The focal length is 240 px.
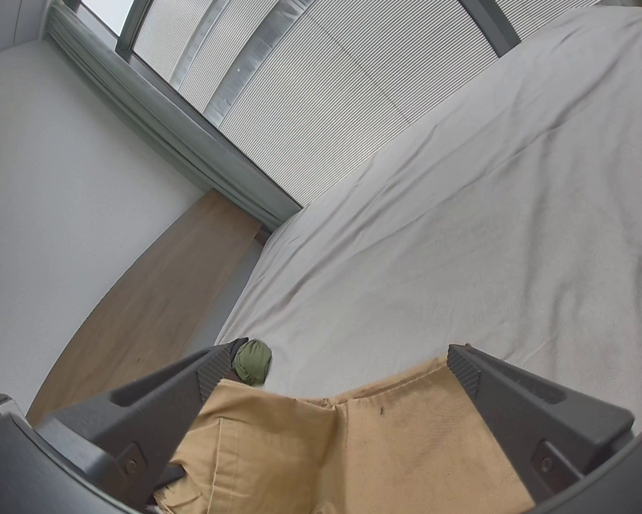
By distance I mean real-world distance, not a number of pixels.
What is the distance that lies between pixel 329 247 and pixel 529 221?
517 millimetres

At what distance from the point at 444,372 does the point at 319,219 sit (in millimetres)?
792

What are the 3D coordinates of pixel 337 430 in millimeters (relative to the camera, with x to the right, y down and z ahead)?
(18, 222, 270)

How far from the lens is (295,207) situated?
4.568ft

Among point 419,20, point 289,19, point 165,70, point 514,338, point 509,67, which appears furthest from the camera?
point 165,70

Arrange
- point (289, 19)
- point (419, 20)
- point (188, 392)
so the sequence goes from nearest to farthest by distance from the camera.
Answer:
point (188, 392), point (419, 20), point (289, 19)

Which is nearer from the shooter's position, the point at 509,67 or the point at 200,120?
the point at 509,67

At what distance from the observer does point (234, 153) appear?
48.24 inches

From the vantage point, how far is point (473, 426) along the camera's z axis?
0.17 metres

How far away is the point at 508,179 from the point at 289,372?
537 millimetres

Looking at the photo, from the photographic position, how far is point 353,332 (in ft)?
1.30

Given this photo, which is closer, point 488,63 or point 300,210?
point 488,63

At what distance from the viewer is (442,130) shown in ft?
1.97

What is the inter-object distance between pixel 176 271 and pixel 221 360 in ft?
3.70

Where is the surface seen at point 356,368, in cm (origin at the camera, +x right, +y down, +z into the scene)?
(5.1, 16.9, 34.3)

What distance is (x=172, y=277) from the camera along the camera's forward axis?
100.2cm

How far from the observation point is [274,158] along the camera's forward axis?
1271 mm

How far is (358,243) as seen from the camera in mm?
575

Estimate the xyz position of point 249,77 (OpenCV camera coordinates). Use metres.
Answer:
(-0.385, -0.904, 0.996)

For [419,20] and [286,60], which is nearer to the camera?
[419,20]

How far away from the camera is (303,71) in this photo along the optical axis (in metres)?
0.93

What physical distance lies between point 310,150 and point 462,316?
1.16m

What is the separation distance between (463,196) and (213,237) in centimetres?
120.2
